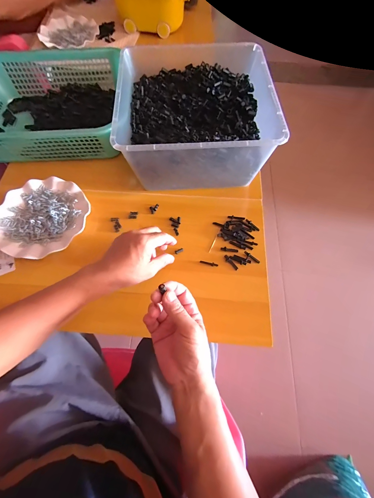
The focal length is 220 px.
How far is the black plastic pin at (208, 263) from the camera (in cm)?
42.8
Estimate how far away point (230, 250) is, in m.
0.436
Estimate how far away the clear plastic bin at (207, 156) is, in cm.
48.5
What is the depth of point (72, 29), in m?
0.706
